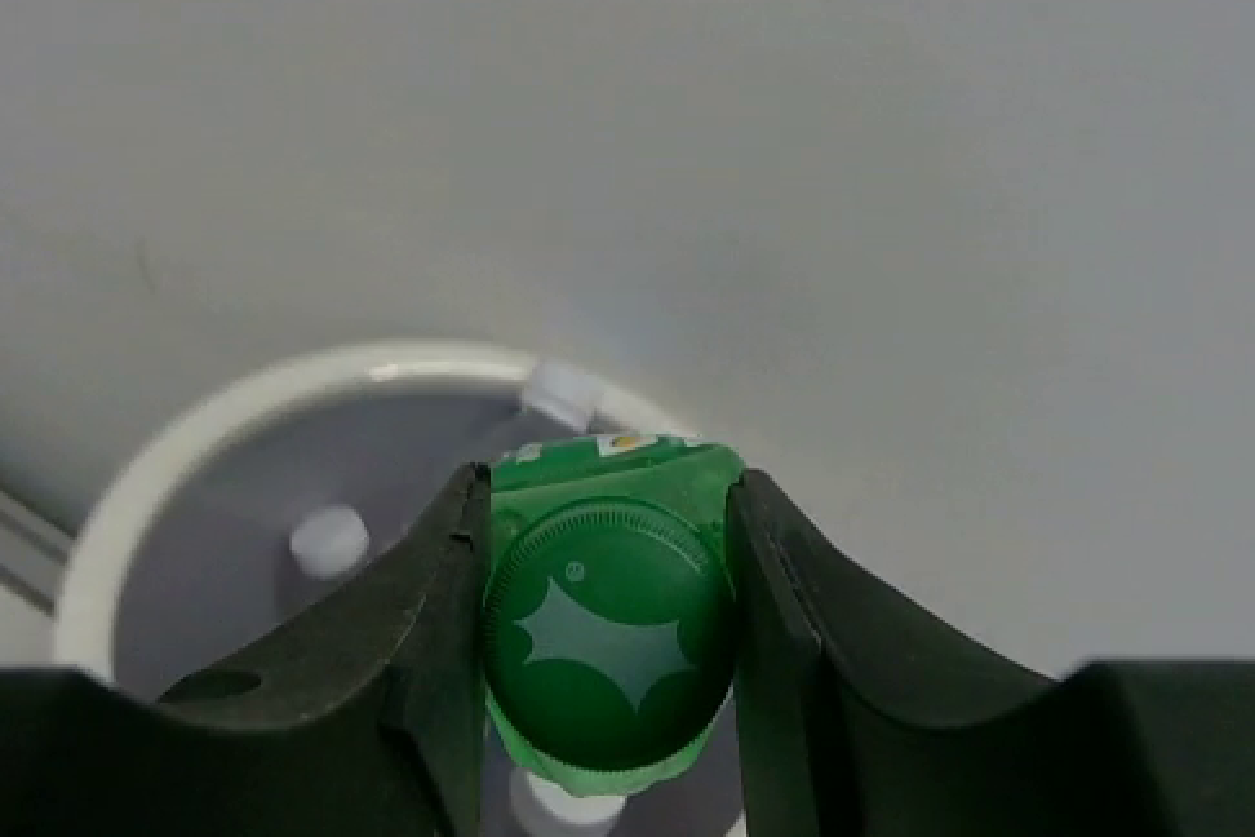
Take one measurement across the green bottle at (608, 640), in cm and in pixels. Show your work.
Physical span ≈ 5.0 cm
Edges: (602, 795), (617, 434)
Span in pixels = √((617 - 602)² + (795 - 434)²) = 361 px
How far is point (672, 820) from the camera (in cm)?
34.8
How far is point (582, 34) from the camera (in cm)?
38.8
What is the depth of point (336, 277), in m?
0.491
